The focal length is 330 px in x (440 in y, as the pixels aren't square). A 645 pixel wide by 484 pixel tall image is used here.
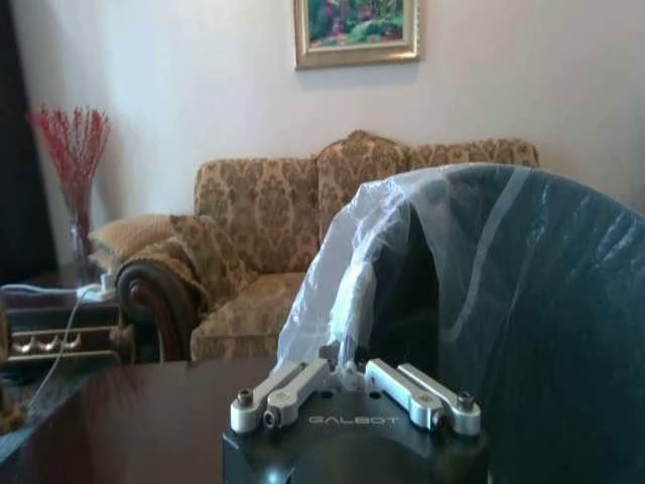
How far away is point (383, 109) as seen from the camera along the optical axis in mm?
2178

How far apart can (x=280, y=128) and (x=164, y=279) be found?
44.69 inches

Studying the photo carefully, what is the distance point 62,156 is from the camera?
6.709 feet

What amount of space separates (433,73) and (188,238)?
66.79 inches

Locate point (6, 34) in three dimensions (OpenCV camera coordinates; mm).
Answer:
(-2029, -992, 2062)

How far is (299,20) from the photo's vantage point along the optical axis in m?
2.083

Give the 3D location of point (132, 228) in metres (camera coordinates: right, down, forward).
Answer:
(-1.118, -0.070, 1.861)

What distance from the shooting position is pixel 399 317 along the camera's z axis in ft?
0.826

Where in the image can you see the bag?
[343, 292]

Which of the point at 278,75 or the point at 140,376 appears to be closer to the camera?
the point at 140,376

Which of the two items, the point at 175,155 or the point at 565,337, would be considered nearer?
the point at 565,337

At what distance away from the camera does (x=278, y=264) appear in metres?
1.928

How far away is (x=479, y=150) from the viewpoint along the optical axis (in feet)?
6.287

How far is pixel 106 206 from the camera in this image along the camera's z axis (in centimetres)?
229.5

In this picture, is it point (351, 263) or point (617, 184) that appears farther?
point (617, 184)

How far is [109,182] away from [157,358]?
1302 millimetres

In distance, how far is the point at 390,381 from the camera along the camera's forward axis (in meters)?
0.163

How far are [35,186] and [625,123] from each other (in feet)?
13.015
